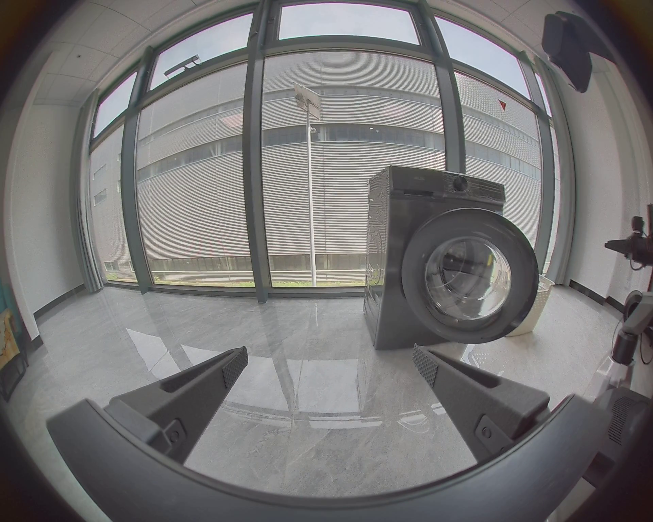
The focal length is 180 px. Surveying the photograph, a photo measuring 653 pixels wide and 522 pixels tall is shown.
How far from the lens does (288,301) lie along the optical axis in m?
1.318

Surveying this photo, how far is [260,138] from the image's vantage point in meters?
1.067

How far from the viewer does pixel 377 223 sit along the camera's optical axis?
761 millimetres

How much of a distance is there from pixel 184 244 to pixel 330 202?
1332mm

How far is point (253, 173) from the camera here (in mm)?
1050

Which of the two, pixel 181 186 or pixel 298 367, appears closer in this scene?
pixel 298 367

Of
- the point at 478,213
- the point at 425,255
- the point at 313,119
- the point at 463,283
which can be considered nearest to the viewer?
the point at 478,213

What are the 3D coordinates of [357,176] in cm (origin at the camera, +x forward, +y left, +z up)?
(116.3, -22.6, 59.2)

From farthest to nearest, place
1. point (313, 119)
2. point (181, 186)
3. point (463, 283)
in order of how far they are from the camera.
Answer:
1. point (181, 186)
2. point (313, 119)
3. point (463, 283)

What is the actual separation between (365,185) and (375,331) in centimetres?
95.4

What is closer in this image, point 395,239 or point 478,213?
point 478,213

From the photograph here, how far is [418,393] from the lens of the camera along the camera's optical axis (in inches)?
21.79

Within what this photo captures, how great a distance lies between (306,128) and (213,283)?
149.1 cm

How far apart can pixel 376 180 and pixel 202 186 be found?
1.320 m

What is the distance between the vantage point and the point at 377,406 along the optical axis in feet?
1.732

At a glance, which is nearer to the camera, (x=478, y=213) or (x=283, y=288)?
(x=478, y=213)

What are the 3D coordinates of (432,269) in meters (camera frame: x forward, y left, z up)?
(0.606, -0.402, -0.033)

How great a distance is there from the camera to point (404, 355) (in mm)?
761

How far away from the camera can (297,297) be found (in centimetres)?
136.4

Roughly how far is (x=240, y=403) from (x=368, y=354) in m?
0.611

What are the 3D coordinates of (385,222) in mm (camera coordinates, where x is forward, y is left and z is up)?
(633, -225, 143)

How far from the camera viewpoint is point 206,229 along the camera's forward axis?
50.62 inches

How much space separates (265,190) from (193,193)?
2.127 ft
